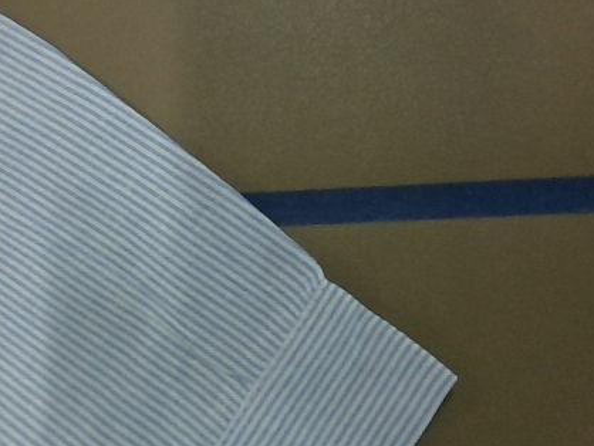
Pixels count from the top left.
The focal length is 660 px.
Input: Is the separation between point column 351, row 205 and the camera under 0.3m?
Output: yes
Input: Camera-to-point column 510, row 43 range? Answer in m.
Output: ~0.185m
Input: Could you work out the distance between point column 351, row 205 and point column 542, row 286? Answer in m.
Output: ~0.055m
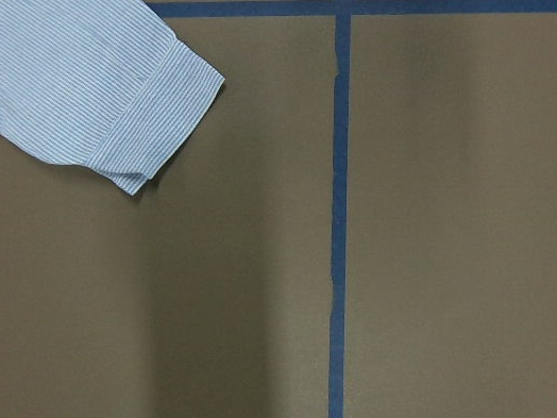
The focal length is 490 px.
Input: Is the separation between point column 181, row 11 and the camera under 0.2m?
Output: no
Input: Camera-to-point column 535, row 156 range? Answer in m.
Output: ~0.313m
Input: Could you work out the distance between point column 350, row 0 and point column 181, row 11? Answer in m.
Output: ~0.113m
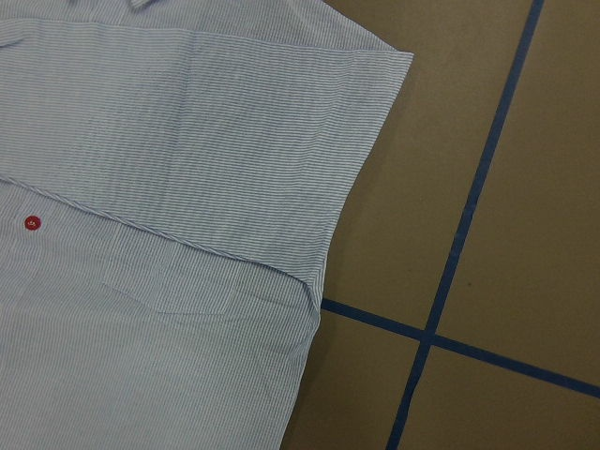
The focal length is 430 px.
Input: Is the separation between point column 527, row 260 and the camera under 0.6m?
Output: yes
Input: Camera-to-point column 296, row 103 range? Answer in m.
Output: ~0.387m
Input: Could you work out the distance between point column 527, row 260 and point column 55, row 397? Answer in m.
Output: ~0.434m
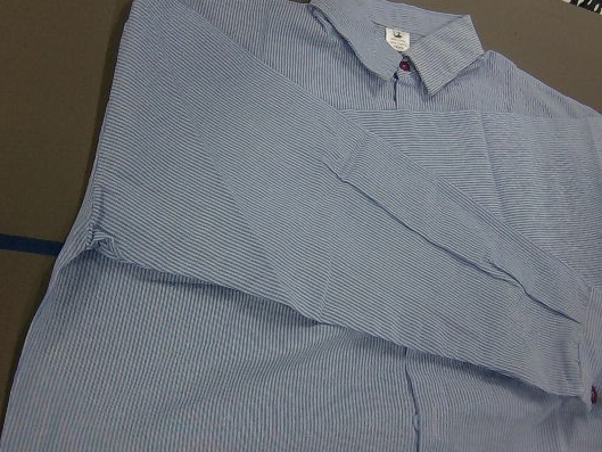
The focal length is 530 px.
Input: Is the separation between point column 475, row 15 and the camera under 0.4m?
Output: no
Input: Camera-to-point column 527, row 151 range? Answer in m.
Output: ~0.530m
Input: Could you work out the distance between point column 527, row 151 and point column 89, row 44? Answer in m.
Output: ~0.414m
